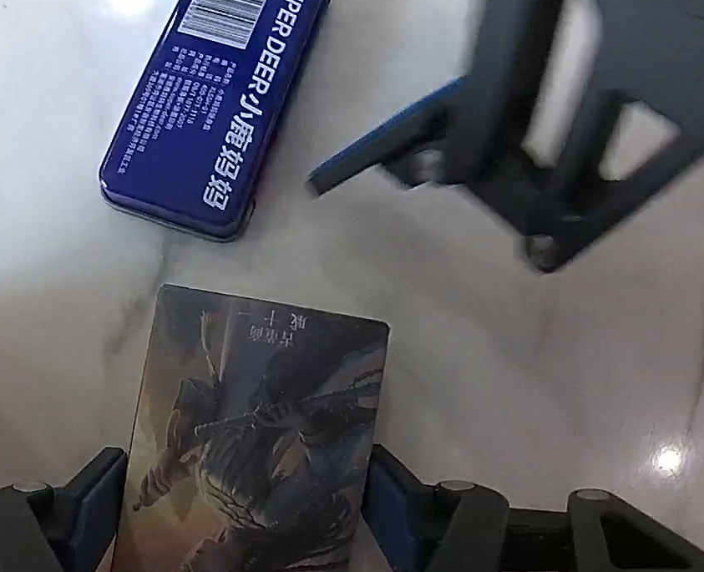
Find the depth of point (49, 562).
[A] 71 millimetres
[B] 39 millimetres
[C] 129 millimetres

A

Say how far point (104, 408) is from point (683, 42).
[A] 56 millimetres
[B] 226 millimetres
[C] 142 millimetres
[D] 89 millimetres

C

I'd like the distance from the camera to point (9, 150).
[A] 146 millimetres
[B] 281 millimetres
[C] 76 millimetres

A

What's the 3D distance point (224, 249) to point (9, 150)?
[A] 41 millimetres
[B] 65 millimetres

B

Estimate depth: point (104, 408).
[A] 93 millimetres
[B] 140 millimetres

B

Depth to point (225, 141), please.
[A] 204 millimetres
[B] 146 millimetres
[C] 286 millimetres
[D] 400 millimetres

B

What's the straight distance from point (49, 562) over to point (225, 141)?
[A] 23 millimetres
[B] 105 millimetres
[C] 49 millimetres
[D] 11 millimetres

B

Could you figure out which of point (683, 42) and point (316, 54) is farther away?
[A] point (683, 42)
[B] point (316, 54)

B

